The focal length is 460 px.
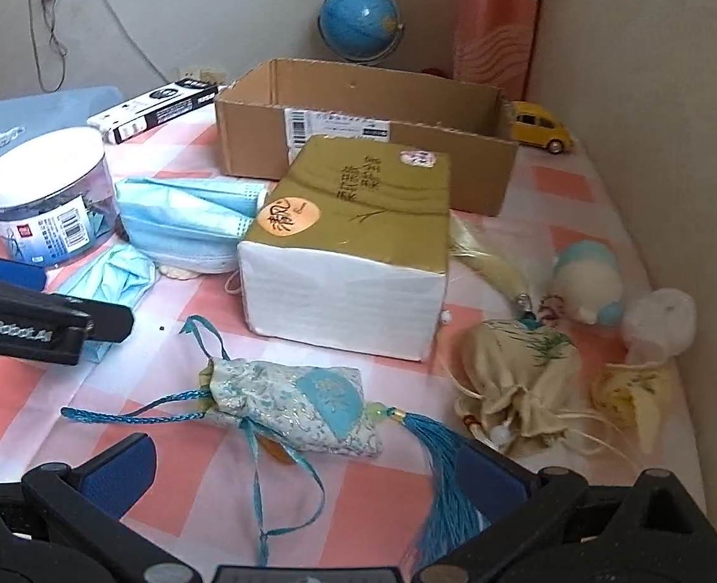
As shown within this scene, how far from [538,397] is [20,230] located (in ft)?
1.042

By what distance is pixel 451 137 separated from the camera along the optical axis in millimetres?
309

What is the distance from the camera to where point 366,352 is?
0.235m

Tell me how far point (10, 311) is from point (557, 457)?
233 millimetres

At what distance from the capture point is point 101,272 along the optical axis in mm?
228

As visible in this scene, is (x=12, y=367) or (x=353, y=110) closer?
(x=12, y=367)

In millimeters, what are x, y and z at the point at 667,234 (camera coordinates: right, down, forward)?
(234, -48, 296)

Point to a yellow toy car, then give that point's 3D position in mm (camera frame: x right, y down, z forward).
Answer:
(544, 128), at (202, -176, 455)

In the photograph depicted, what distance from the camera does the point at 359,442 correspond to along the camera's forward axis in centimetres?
18.4

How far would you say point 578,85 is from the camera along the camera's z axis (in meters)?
0.534

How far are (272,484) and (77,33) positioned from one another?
1.719 meters

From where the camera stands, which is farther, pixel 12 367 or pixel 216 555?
pixel 12 367

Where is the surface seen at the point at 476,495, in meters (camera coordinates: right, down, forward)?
(0.032, 0.053, 0.113)

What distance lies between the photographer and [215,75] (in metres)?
1.333

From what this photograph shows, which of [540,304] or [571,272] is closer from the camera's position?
[571,272]

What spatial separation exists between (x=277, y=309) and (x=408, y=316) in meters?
0.064

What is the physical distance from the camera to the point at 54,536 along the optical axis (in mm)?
61

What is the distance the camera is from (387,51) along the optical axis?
3.610ft

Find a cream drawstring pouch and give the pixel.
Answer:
(519, 379)

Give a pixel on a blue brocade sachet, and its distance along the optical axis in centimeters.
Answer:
[299,404], 17.4 centimeters
